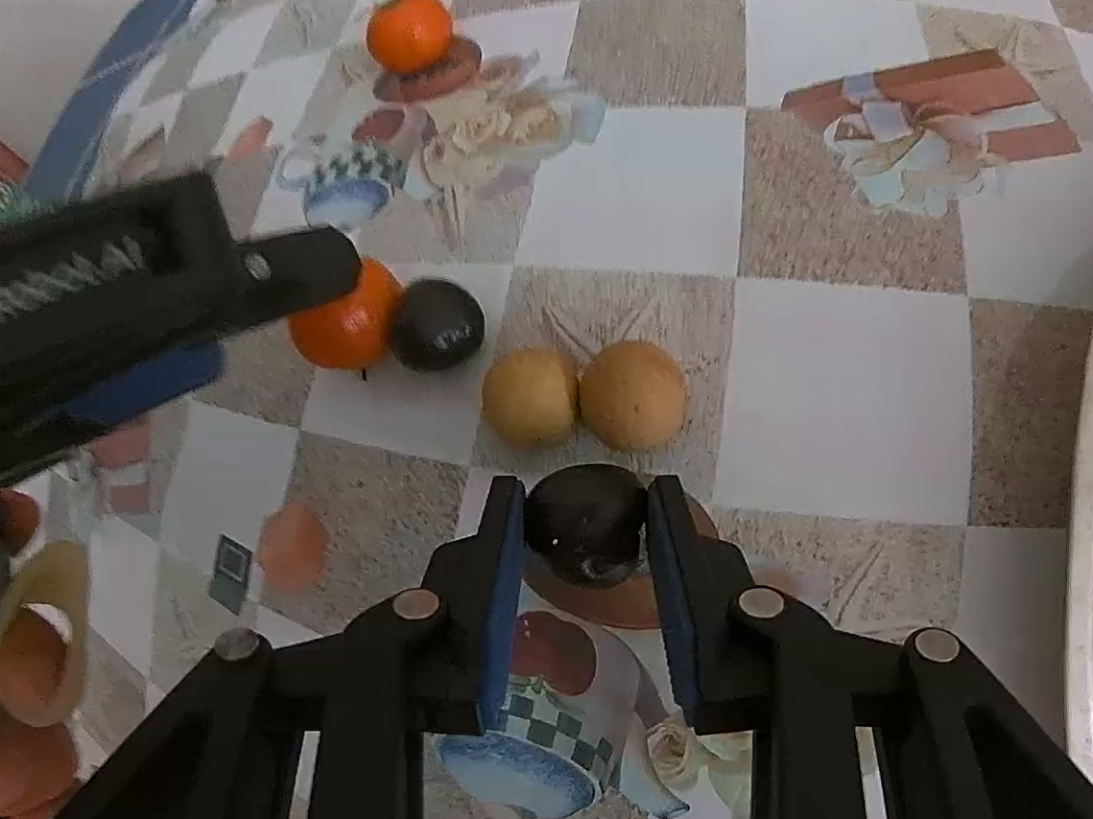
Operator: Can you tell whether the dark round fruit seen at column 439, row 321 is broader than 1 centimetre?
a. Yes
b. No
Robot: a
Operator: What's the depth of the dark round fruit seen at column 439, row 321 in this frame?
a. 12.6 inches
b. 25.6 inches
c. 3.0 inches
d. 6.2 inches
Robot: d
